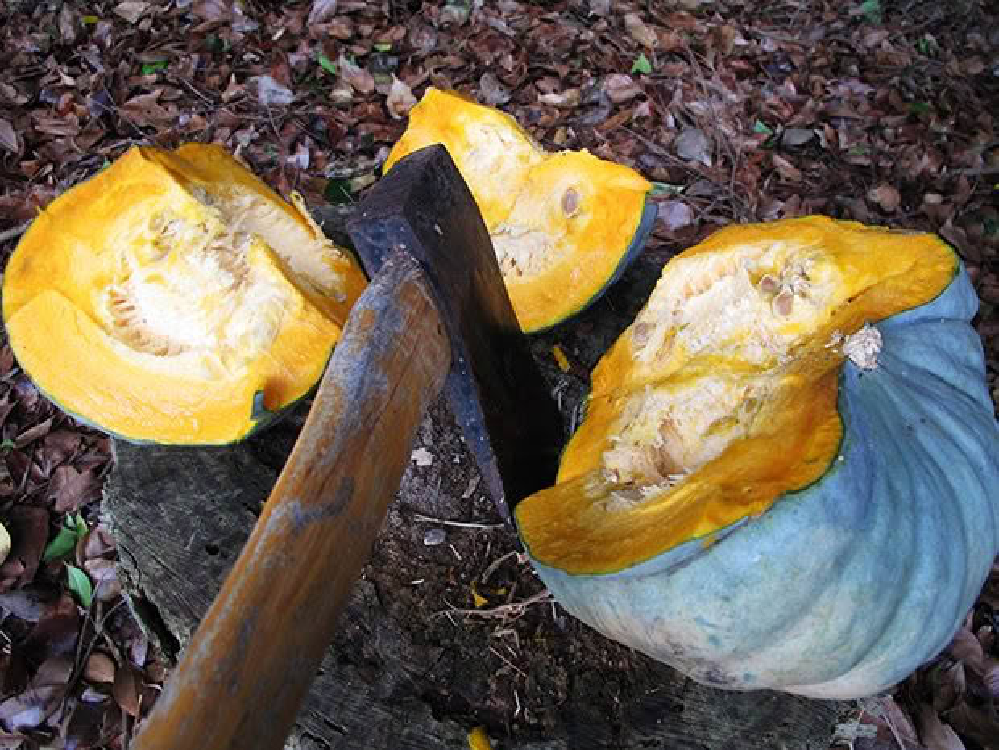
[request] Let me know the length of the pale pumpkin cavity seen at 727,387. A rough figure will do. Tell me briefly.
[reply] Roughly 240 millimetres.
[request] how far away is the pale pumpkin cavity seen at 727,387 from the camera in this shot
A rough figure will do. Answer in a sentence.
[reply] That's 588 millimetres.
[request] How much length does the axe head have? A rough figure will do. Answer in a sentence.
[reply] I make the axe head about 178 millimetres.
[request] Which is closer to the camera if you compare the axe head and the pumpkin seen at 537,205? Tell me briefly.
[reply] The axe head, I think.
